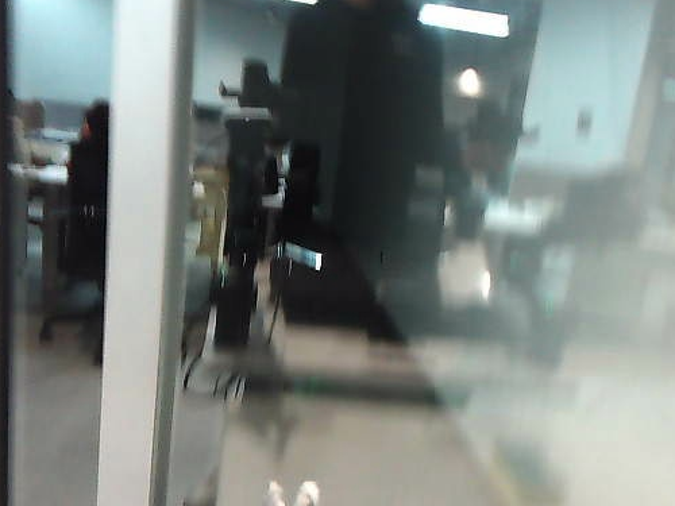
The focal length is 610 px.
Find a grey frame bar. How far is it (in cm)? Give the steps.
Pixel: (142, 270)
Endpoints: (109, 267), (183, 269)
Apparent size = √((183 - 109)² + (269 - 267)²) = 74 px
Actual size ≈ 4.7 cm
Depth = focal length × actual size / apparent size = 610 × 4.7 / 74 = 38.7 cm
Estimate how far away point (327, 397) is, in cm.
103.7
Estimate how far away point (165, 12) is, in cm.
36.7
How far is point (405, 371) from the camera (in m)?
1.12
